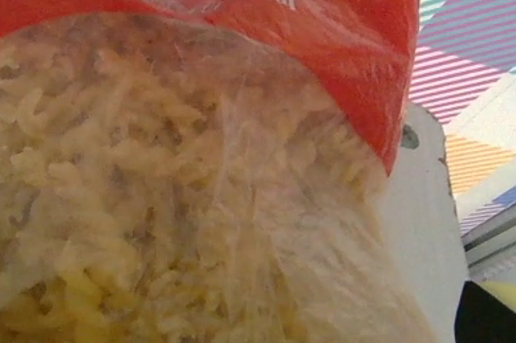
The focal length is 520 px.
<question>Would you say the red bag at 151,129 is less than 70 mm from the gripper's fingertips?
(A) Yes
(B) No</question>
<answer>A</answer>
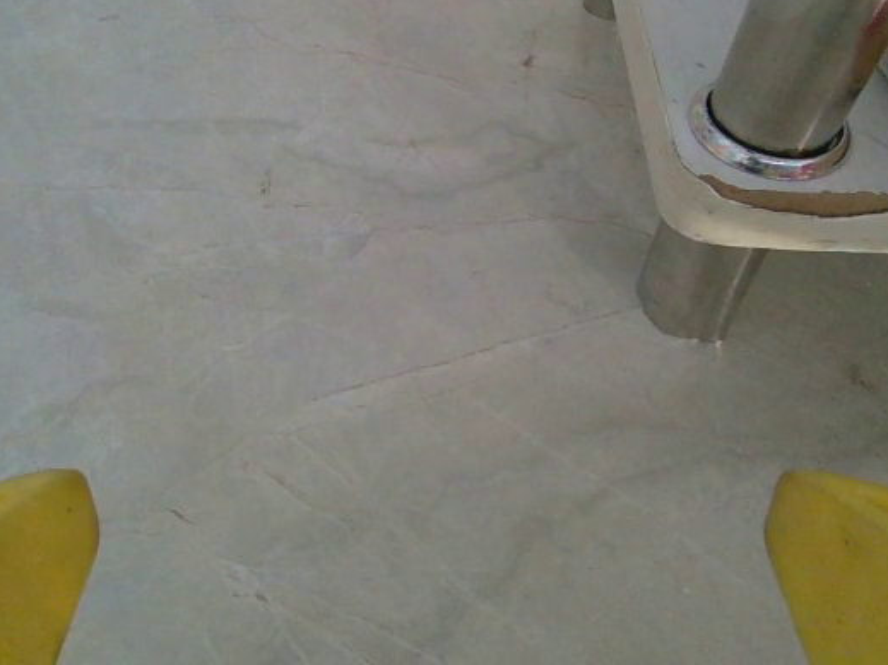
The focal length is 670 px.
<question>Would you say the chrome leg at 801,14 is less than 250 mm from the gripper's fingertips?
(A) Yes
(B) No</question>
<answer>A</answer>
